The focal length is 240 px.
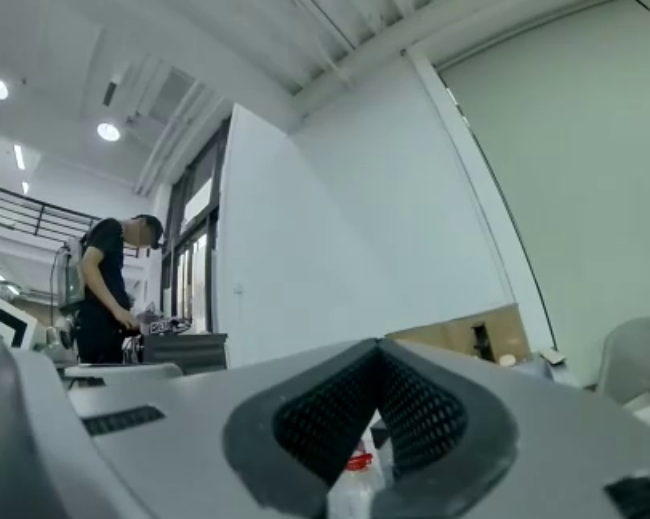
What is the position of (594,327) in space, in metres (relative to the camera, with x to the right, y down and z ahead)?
(1.134, 0.356, 0.641)

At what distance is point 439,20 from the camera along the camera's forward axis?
1040mm

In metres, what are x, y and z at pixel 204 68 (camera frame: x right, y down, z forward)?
(-0.964, -1.333, 1.425)

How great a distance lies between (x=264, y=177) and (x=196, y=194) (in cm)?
296.4

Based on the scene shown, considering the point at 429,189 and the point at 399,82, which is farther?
the point at 399,82

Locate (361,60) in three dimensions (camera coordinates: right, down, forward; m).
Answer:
(0.196, -1.465, 1.423)

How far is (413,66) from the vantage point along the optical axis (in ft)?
3.982

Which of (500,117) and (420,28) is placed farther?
(420,28)

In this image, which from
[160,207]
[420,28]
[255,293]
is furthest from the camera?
[160,207]

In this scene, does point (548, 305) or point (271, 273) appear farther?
point (271, 273)

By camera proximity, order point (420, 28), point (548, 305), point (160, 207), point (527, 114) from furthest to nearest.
point (160, 207), point (420, 28), point (527, 114), point (548, 305)

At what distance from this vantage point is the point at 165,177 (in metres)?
5.488

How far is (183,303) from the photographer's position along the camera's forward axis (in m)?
4.073

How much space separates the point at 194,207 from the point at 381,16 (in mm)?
4192

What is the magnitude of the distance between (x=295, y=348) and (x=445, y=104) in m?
1.724

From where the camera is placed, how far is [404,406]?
8.4 cm

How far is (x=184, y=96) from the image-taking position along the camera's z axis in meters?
3.791

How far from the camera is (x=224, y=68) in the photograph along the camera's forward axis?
1503 mm

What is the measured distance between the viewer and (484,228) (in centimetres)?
87.7

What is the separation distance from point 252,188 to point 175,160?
4.124 meters

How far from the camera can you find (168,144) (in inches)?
190.58

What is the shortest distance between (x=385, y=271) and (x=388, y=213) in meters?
0.307

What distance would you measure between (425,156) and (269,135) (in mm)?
1711
